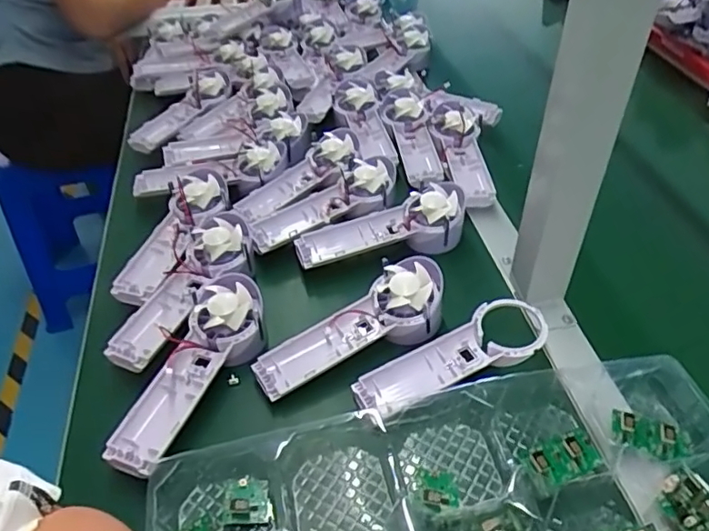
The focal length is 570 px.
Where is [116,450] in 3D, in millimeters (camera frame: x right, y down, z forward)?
(-168, 131, 404)

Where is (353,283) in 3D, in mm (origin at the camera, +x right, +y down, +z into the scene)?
(-1, 18, 574)

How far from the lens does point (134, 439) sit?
1.370 ft

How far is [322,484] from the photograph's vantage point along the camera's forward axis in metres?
0.402

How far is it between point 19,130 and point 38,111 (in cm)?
5.5

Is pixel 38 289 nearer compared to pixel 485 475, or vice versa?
pixel 485 475

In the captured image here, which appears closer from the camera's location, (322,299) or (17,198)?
(322,299)

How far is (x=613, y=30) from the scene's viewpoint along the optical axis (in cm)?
36.0

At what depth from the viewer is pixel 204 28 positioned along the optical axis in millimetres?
849

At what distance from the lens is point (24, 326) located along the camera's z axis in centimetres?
143.8

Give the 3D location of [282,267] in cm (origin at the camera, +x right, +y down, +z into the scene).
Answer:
(-7.4, 0.2, 58.7)

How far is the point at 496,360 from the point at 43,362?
1273 millimetres

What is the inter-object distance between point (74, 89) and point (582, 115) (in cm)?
96.0

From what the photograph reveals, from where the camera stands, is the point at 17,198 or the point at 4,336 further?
the point at 4,336

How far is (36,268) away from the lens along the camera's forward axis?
1324mm

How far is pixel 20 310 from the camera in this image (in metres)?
1.499

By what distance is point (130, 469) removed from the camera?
0.400 meters

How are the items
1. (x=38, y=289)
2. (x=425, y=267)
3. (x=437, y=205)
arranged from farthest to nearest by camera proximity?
(x=38, y=289), (x=437, y=205), (x=425, y=267)

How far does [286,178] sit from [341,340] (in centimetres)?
23.2

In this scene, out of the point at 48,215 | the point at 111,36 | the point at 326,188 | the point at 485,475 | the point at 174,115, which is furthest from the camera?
the point at 48,215

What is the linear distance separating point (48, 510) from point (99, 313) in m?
0.234

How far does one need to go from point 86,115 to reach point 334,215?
0.738 m

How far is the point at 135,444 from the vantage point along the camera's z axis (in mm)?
415
